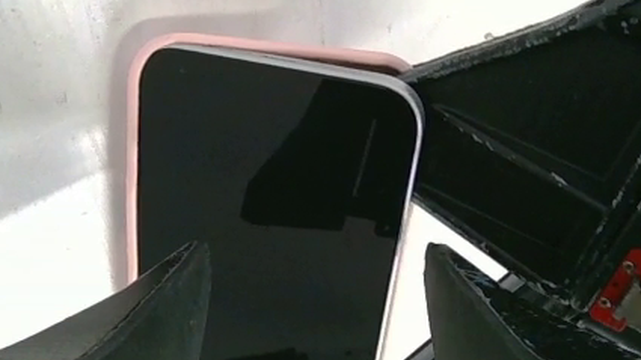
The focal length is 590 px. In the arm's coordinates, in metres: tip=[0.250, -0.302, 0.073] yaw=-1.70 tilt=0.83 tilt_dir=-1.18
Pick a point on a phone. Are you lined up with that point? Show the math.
Phone: at (270, 158)
Spot straight below the gripper: (281, 233)
Gap right in the picture ~ 0.003 m
Gap up in the picture ~ 0.019 m
Picture right, in the arm's axes = (cos(yaw), sin(yaw)) = (cos(-1.70), sin(-1.70)) = (-0.129, -0.992)
Picture up, in the arm's axes = (-sin(yaw), cos(yaw)) = (0.992, -0.129)
Move = gap right * picture right + gap up * picture up = 0.003 * (-0.129, -0.992) + 0.019 * (0.992, -0.129) = (0.018, -0.005) m
New position = tip + move = (0.250, -0.302) + (0.018, -0.005) = (0.268, -0.307) m
Distance to move = sqrt(0.018**2 + (-0.005)**2) = 0.019 m
Lined up (within 0.02 m)? 0.019 < 0.02, so yes
